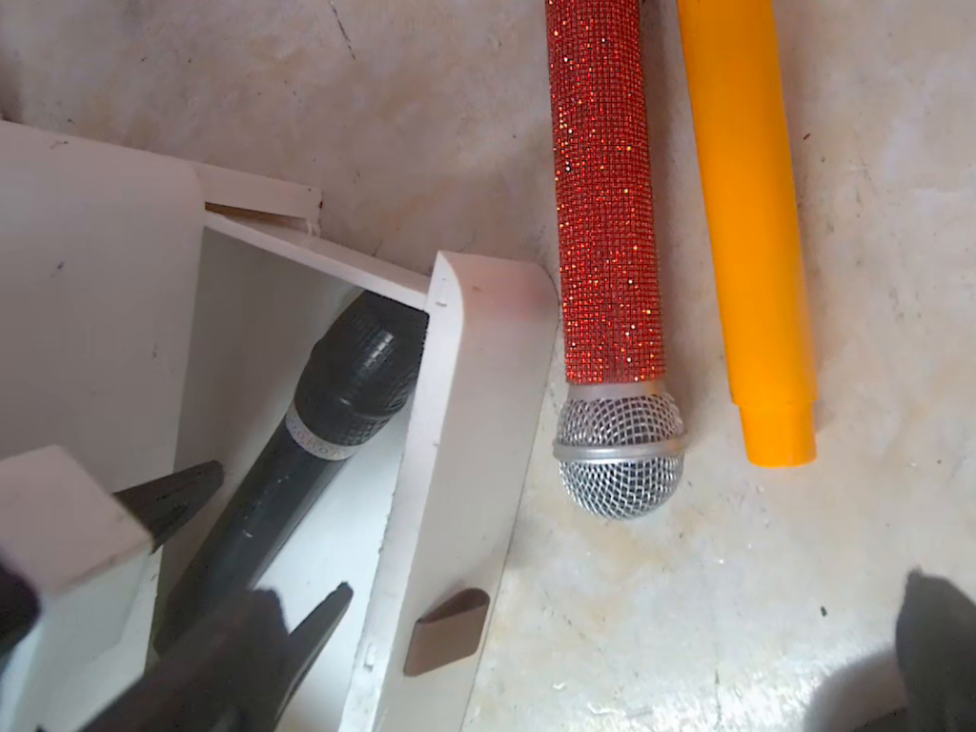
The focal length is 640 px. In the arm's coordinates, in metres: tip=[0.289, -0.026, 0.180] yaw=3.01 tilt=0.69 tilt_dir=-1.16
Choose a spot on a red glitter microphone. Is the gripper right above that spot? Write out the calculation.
Red glitter microphone: pixel (620, 438)
Where the gripper would land: (758, 465)
Error right in the image ≈ -0.041 m
Error up in the image ≈ 0.012 m
Image right, in the arm's axes = (cos(yaw), sin(yaw)) = (cos(3.01), sin(3.01)) = (-0.991, 0.131)
Image up, in the arm's axes = (-sin(yaw), cos(yaw)) = (-0.131, -0.991)
Move = error right × image right + error up × image up = -0.041 × (-0.991, 0.131) + 0.012 × (-0.131, -0.991) = (0.039, -0.017) m
New position = tip + move = (0.289, -0.026) + (0.039, -0.017) = (0.328, -0.043) m
Distance to move = √(0.039² + (-0.017)²) = 0.043 m
Lined up (within 0.02 m)? 0.043 ≥ 0.02, so no
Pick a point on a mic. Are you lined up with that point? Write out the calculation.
Mic: pixel (359, 375)
Where the gripper would land: (758, 465)
Error right in the image ≈ -0.158 m
Error up in the image ≈ 0.030 m
Image right, in the arm's axes = (cos(yaw), sin(yaw)) = (cos(3.01), sin(3.01)) = (-0.991, 0.131)
Image up, in the arm's axes = (-sin(yaw), cos(yaw)) = (-0.131, -0.991)
Move = error right × image right + error up × image up = -0.158 × (-0.991, 0.131) + 0.030 × (-0.131, -0.991) = (0.153, -0.050) m
New position = tip + move = (0.289, -0.026) + (0.153, -0.050) = (0.442, -0.076) m
Distance to move = √(0.153² + (-0.050)²) = 0.161 m
Lined up (within 0.02 m)? 0.161 ≥ 0.02, so no
